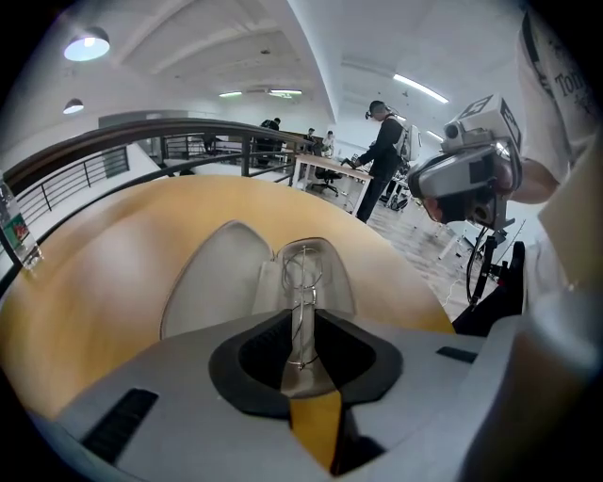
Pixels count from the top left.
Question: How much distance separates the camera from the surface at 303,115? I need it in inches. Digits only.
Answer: 173.4

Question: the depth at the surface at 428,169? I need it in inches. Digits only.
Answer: 3.7

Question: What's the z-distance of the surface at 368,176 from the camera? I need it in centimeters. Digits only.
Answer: 152.5

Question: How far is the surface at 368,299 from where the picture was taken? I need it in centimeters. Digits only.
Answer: 17.6

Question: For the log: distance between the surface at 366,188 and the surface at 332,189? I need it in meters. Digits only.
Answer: 1.576

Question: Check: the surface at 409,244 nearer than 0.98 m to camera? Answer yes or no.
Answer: No.

